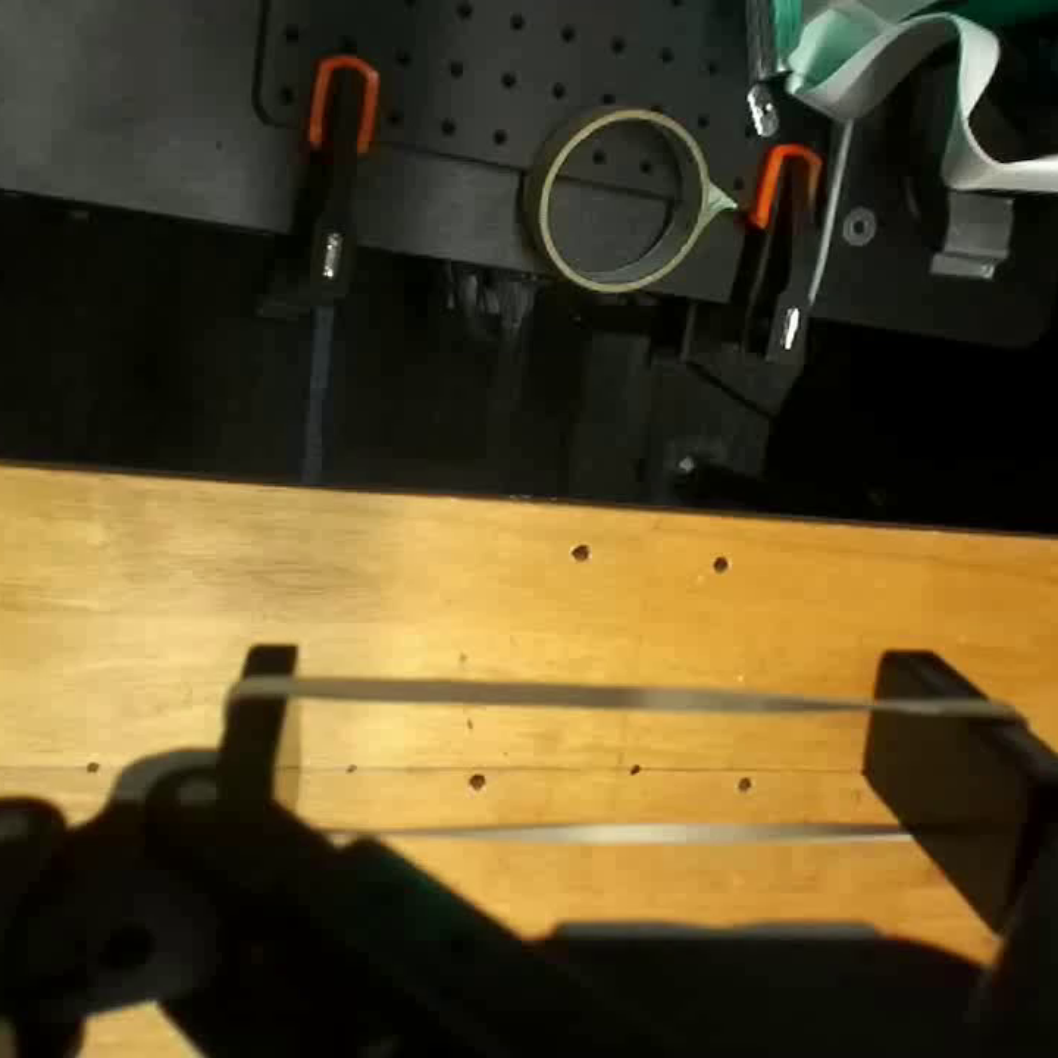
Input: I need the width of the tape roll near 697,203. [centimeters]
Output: Close to 9.1 cm.
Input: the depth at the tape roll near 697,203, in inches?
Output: Somewhere near 21.0 in.
